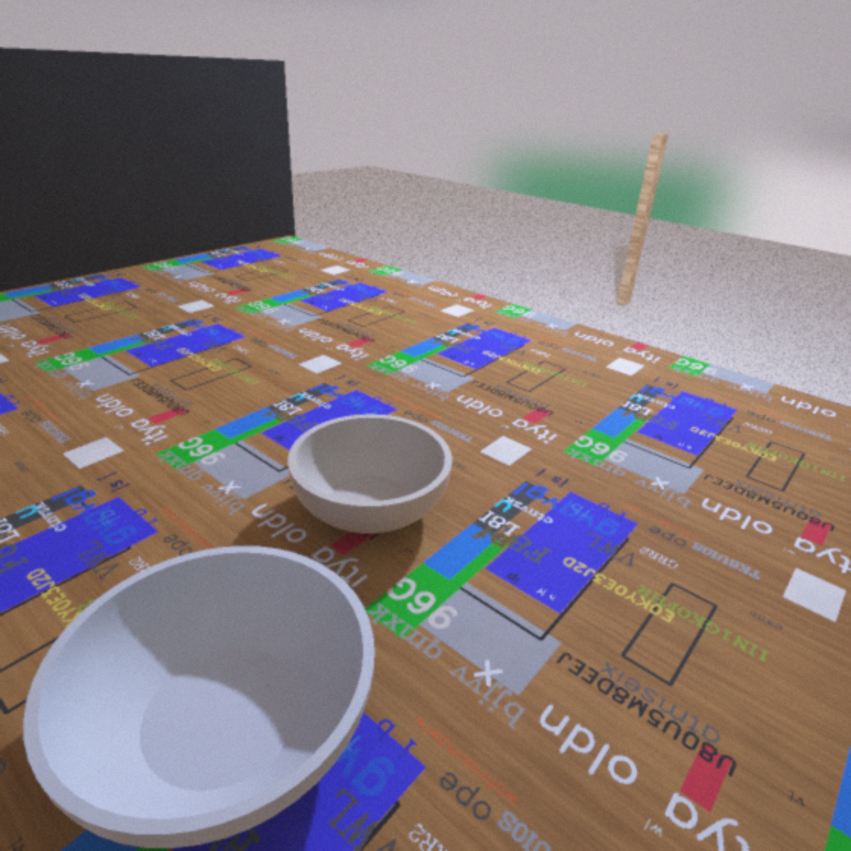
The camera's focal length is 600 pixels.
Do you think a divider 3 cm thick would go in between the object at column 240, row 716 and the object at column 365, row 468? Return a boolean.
True
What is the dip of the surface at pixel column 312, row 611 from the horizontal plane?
51 deg.
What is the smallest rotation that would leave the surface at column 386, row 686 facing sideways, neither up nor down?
90 deg.
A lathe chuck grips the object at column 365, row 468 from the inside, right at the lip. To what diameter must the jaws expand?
10 cm.
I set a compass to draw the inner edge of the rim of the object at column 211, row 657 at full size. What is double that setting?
13 cm.
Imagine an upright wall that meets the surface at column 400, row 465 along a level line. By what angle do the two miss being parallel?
47 deg.
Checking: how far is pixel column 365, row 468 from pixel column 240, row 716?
20 cm.
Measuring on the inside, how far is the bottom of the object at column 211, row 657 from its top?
4 cm.
